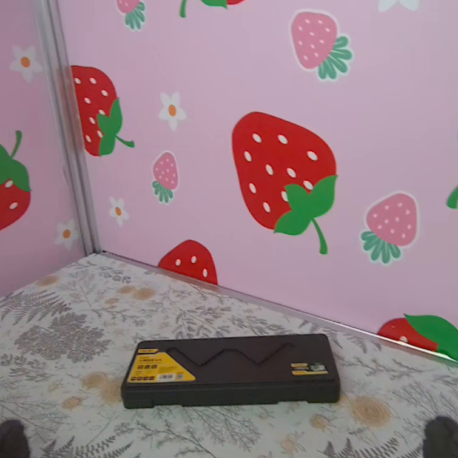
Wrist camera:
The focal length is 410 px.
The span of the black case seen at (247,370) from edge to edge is 8.1 cm.
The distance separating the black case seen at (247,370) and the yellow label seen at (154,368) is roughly 11.1 cm.
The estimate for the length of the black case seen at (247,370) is 24.6 cm.
